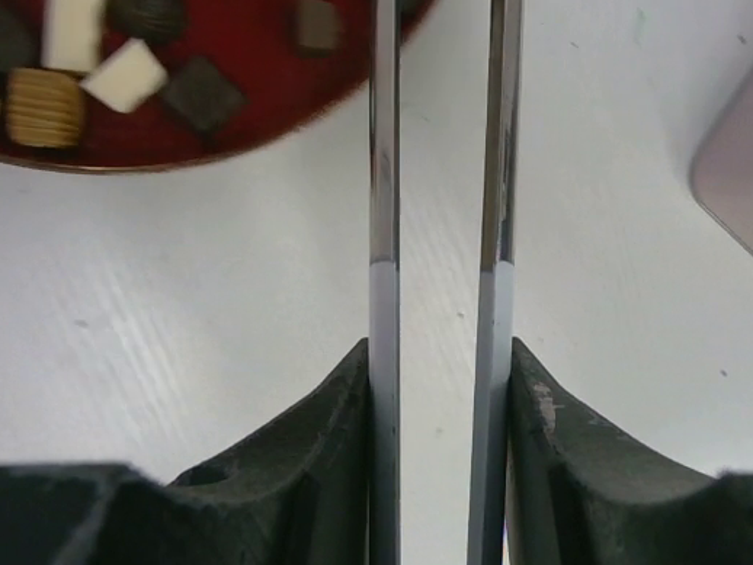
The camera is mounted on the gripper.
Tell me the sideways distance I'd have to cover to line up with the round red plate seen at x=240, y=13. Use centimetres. 8.5 centimetres left, approximately.
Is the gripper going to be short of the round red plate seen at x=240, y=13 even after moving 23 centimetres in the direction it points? no
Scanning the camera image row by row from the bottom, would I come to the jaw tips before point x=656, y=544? No.
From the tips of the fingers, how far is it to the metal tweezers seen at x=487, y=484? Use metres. It measures 0.042 metres.
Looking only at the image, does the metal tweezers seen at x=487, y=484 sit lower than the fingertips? Yes.
